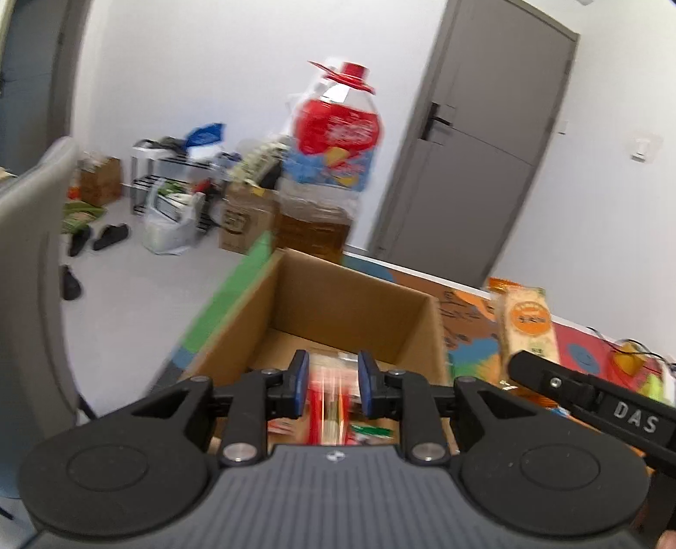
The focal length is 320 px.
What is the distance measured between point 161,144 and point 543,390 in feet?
6.946

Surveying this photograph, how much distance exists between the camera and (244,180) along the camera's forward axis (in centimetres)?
153.4

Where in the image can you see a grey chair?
(22, 269)

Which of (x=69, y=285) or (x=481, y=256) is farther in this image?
(x=481, y=256)

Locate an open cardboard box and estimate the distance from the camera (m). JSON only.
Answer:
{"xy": [351, 304], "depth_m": 0.307}

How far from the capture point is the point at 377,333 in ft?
1.041

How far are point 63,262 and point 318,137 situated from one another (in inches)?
66.18

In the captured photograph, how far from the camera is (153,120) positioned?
67.51 inches

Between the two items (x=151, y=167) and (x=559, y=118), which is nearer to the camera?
(x=559, y=118)

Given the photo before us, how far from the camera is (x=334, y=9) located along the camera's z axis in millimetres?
1337

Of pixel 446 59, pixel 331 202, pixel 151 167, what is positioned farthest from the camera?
pixel 151 167

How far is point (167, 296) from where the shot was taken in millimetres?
1336

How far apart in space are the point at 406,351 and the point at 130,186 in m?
2.413

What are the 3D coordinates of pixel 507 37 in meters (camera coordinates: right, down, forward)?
(0.978, -1.369, 1.282)

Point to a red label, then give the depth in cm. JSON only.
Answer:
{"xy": [335, 126], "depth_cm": 34.3}

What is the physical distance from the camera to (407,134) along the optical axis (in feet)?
5.461

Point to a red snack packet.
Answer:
(329, 408)

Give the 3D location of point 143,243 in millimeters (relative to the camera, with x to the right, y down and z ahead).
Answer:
(-1104, -182, 1591)

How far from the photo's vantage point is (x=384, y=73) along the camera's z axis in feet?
4.947

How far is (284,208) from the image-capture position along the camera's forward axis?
39.9 centimetres

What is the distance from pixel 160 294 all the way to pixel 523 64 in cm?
231.0
